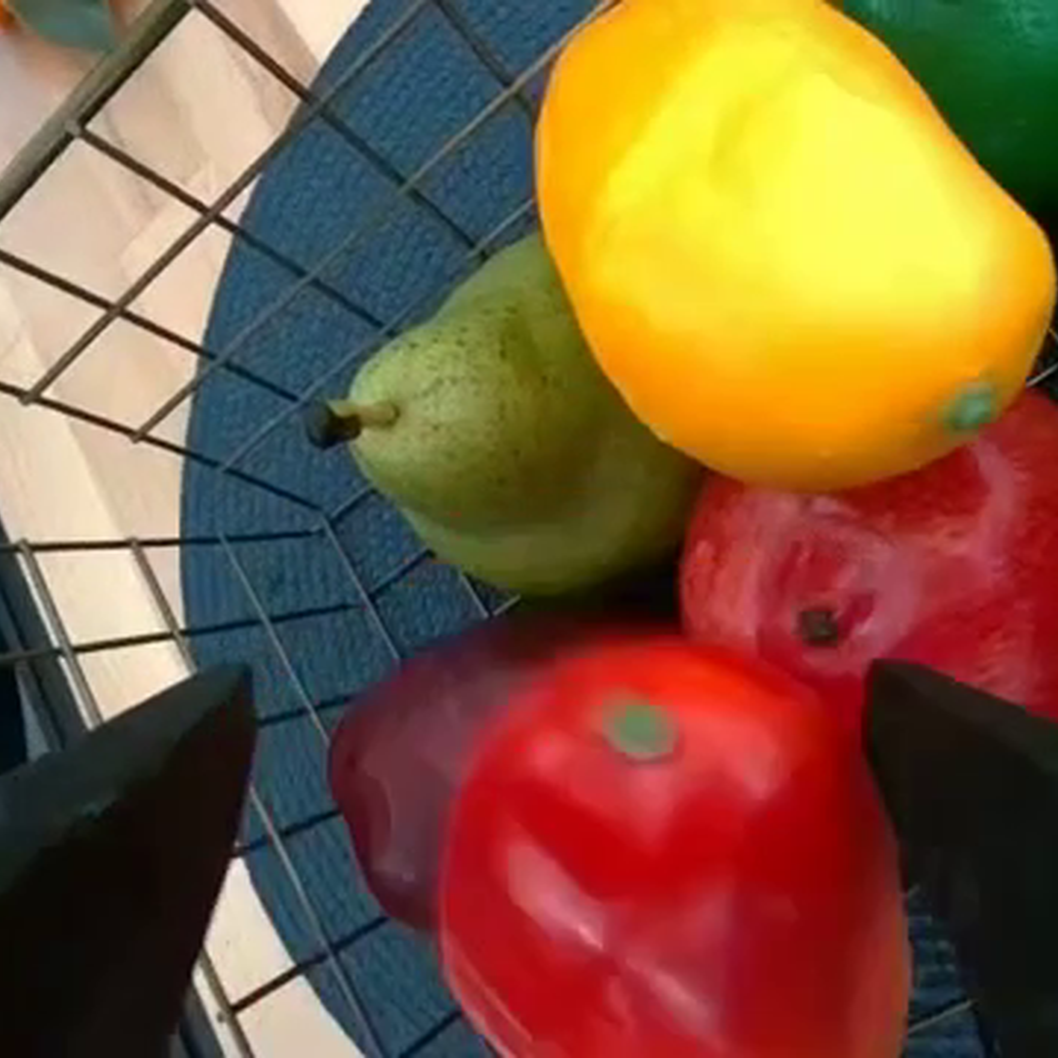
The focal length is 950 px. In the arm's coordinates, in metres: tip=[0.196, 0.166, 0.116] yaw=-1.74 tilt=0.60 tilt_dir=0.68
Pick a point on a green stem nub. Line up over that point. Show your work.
Green stem nub: at (642, 730)
Spot straight below the gripper: (613, 676)
Gap right in the image ≈ 0.005 m
Gap up in the image ≈ -0.006 m
Image right, in the arm's axes = (cos(yaw), sin(yaw)) = (cos(-1.74), sin(-1.74)) = (-0.168, -0.986)
Image up, in the arm's axes = (-sin(yaw), cos(yaw)) = (0.986, -0.168)
Move = gap right × image right + gap up × image up = 0.005 × (-0.168, -0.986) + (-0.006) × (0.986, -0.168) = (-0.007, -0.004) m
New position = tip + move = (0.196, 0.166) + (-0.007, -0.004) = (0.189, 0.162) m
Length of the move = √((-0.007)² + (-0.004)²) = 0.008 m
Lined up before the move (within 0.02 m)? 0.008 < 0.02, so yes
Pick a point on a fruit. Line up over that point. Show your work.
Fruit: at (809, 268)
Spot straight below the gripper: (613, 676)
Gap right in the image ≈ 0.026 m
Gap up in the image ≈ 0.050 m
Image right, in the arm's axes = (cos(yaw), sin(yaw)) = (cos(-1.74), sin(-1.74)) = (-0.168, -0.986)
Image up, in the arm's axes = (-sin(yaw), cos(yaw)) = (0.986, -0.168)
Move = gap right × image right + gap up × image up = 0.026 × (-0.168, -0.986) + 0.050 × (0.986, -0.168) = (0.045, -0.034) m
New position = tip + move = (0.196, 0.166) + (0.045, -0.034) = (0.241, 0.132) m
Length of the move = √(0.045² + (-0.034)²) = 0.056 m
Lined up before the move (within 0.02 m)? 0.056 ≥ 0.02, so no
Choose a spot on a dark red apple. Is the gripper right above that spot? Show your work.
Dark red apple: at (962, 568)
Spot straight below the gripper: (613, 676)
Gap right in the image ≈ 0.042 m
Gap up in the image ≈ 0.014 m
Image right, in the arm's axes = (cos(yaw), sin(yaw)) = (cos(-1.74), sin(-1.74)) = (-0.168, -0.986)
Image up, in the arm's axes = (-sin(yaw), cos(yaw)) = (0.986, -0.168)
Move = gap right × image right + gap up × image up = 0.042 × (-0.168, -0.986) + 0.014 × (0.986, -0.168) = (0.007, -0.044) m
New position = tip + move = (0.196, 0.166) + (0.007, -0.044) = (0.203, 0.122) m
Length of the move = √(0.007² + (-0.044)²) = 0.045 m
Lined up (within 0.02 m)? 0.045 ≥ 0.02, so no
